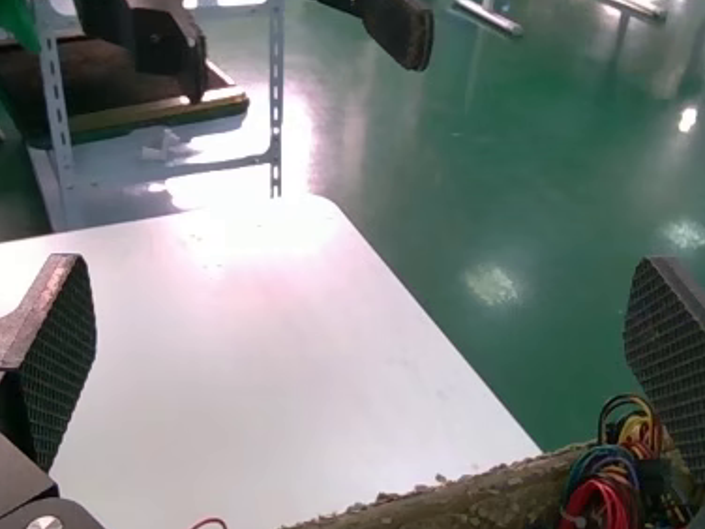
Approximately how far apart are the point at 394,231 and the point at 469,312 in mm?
304

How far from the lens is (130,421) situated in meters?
0.697

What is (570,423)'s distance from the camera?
1430 millimetres

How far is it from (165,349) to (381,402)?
0.687ft

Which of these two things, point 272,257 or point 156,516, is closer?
point 156,516

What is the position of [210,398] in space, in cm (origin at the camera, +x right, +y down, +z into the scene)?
(-12.6, 11.8, 72.4)

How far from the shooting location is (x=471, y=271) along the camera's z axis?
177.2cm

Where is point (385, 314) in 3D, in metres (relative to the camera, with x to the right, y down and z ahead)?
(0.032, 0.049, 0.834)

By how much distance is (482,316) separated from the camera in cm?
164.8

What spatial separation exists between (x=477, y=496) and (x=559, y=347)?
122.2 cm

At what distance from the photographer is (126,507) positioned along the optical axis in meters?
0.622

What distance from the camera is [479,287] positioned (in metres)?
1.724

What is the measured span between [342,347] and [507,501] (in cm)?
38.7

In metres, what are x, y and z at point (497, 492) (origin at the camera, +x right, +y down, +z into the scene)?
(0.070, 0.111, 0.408)

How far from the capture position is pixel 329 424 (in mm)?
703

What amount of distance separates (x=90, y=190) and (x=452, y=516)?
1168mm

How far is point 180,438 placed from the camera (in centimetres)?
68.4

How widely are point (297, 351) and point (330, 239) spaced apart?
0.642ft

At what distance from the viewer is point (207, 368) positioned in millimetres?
753
